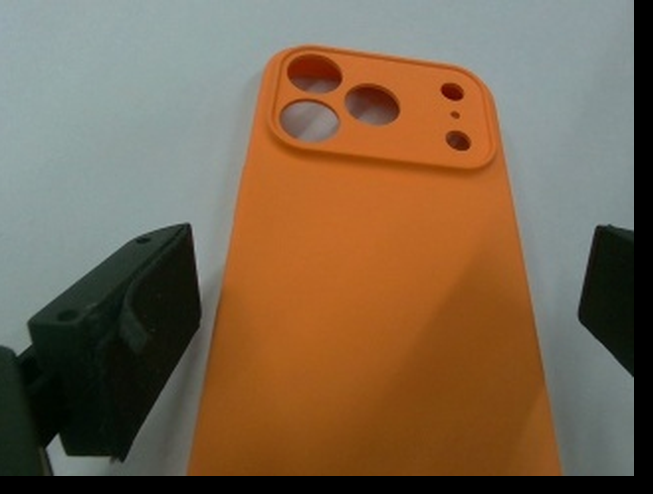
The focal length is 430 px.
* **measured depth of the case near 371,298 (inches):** 4
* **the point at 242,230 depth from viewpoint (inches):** 4
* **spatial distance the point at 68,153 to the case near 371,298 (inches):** 4
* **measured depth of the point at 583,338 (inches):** 4
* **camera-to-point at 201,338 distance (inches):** 4
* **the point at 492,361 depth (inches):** 4
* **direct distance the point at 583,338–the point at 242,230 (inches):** 4
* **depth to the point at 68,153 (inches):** 5
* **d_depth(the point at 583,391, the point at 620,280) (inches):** 1
